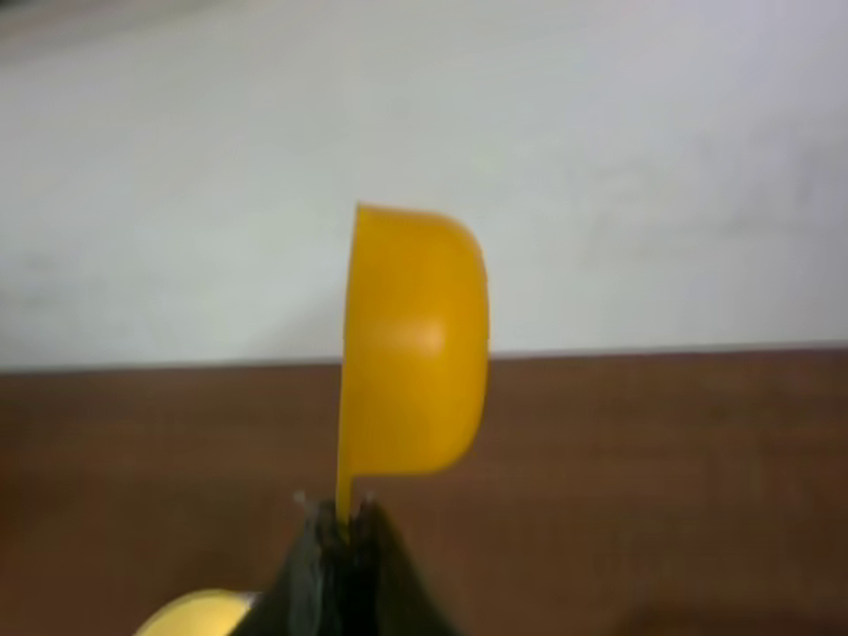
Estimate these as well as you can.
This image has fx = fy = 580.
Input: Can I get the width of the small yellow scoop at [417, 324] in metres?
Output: approx. 0.026 m
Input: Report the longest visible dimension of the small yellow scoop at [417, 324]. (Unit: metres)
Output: approx. 0.049 m
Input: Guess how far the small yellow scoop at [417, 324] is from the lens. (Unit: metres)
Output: approx. 0.101 m
